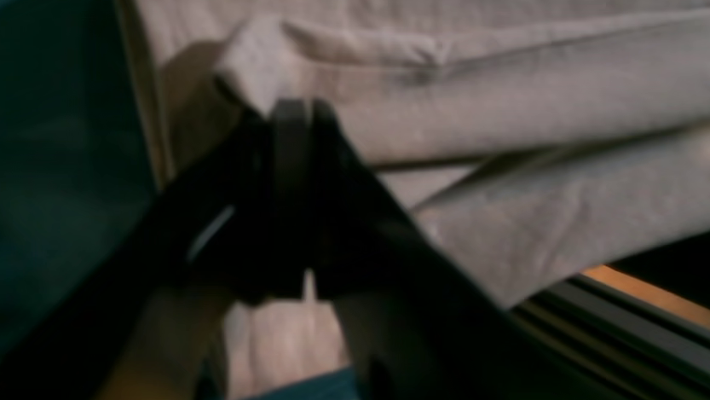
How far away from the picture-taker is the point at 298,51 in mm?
138

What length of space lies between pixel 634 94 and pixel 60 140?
212 millimetres

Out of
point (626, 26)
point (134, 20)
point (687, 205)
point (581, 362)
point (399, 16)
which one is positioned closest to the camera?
point (134, 20)

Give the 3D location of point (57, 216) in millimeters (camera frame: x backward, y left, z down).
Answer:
(-128, 89, 5)

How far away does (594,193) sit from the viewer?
21.3 cm

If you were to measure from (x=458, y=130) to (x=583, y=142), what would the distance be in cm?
6.3

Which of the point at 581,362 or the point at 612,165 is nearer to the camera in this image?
the point at 612,165

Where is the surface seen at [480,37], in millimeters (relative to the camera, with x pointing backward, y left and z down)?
(-168, -43, -57)

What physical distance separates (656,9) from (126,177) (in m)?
0.215

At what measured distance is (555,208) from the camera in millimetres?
205

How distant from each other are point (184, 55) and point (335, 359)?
0.116 m

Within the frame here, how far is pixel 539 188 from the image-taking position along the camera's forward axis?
20.3 cm

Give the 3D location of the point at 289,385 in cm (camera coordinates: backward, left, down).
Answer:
(-16.8, 2.4, 6.6)

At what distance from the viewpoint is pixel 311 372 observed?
0.166 metres

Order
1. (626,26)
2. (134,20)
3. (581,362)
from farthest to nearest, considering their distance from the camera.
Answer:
(581,362) → (626,26) → (134,20)

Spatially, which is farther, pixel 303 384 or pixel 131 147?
pixel 303 384

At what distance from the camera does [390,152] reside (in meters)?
0.158

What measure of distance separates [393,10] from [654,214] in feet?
0.503

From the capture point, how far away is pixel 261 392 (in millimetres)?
158

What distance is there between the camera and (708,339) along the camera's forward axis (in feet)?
1.039

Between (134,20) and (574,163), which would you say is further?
(574,163)

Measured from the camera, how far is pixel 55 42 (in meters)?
0.117
